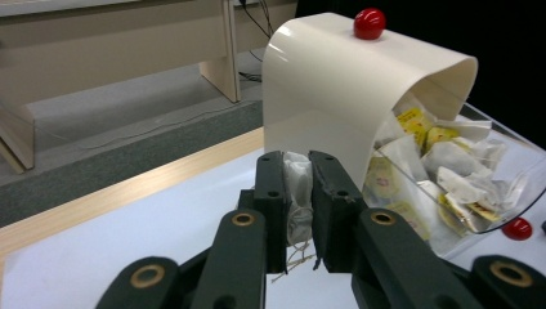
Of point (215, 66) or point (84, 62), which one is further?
point (215, 66)

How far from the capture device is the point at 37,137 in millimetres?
1579

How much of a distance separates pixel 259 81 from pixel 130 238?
186.8cm

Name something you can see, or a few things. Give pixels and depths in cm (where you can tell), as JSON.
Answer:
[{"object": "red knob", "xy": [370, 22], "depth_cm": 22.9}, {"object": "clear tray", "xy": [515, 187]}, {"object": "tea bag", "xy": [296, 193], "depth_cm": 10.1}]

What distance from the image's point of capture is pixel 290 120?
28.8cm

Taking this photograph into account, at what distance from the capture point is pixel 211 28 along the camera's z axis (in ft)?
4.994

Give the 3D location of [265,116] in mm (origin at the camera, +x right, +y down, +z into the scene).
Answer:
(-9, -45, 331)

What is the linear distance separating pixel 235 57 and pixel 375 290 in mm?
1746

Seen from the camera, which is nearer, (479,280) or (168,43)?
(479,280)

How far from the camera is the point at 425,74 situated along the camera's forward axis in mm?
188

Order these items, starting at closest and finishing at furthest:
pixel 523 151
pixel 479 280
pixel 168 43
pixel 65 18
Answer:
1. pixel 479 280
2. pixel 523 151
3. pixel 65 18
4. pixel 168 43

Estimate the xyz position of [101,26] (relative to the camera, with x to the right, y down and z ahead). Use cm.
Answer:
(-77.0, -57.4, 123.9)

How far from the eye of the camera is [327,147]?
249mm

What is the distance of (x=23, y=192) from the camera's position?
127.2cm

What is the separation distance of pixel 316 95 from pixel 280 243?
0.590ft

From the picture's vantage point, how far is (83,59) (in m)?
1.276

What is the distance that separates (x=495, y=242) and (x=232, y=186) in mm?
334

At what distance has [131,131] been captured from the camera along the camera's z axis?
63.97 inches
